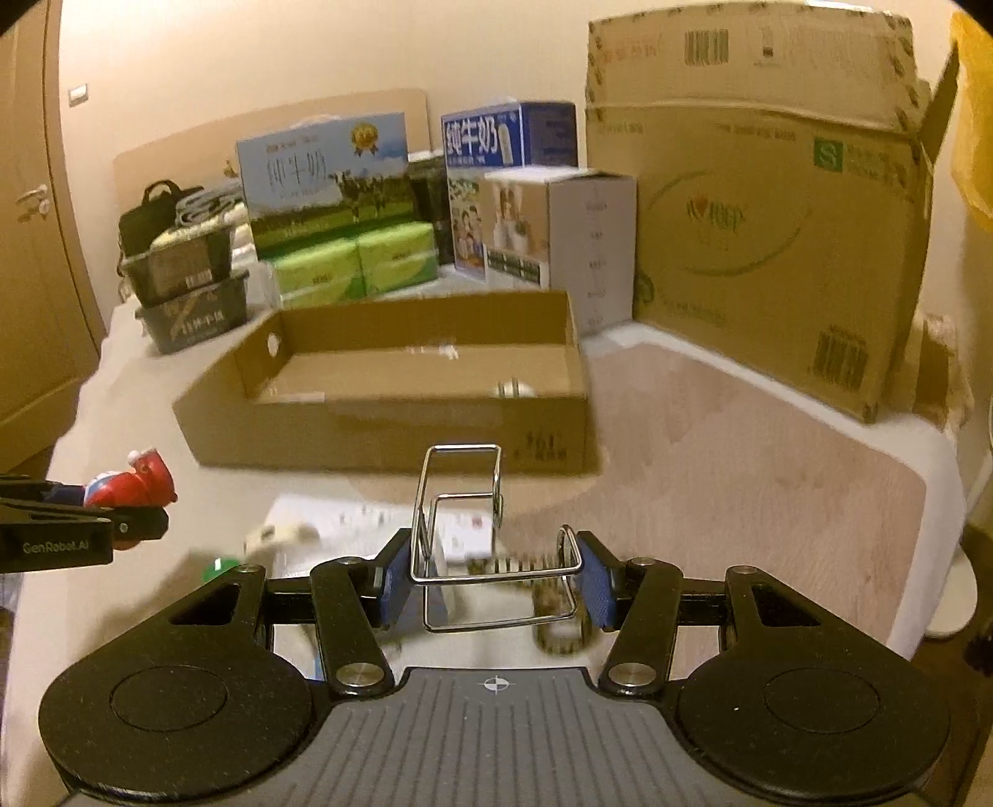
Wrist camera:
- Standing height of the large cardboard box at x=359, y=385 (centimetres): 6
